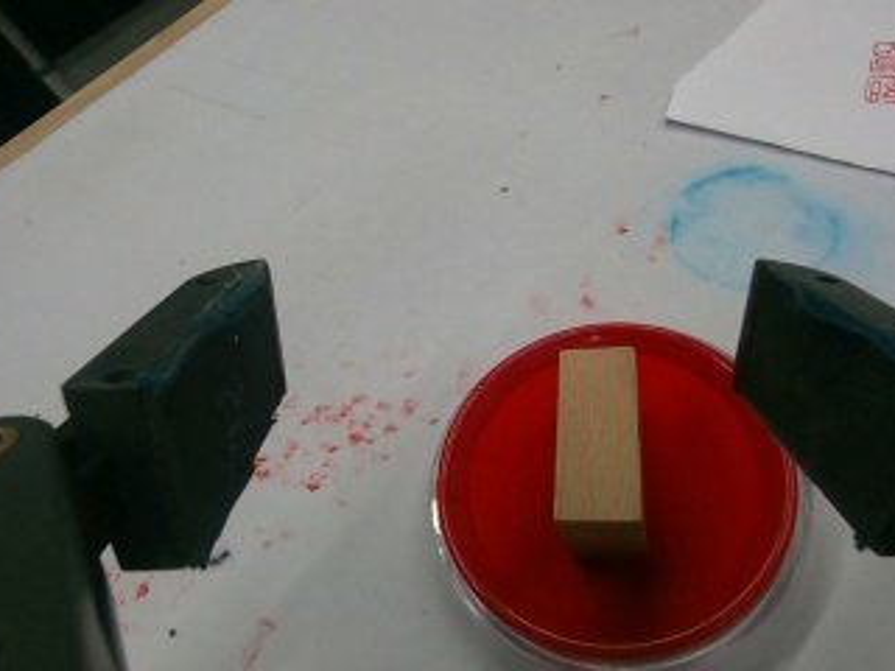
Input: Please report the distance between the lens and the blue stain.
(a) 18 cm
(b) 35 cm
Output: a
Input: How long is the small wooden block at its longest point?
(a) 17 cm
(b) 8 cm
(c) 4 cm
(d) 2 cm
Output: c
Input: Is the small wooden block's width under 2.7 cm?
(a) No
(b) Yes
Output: b
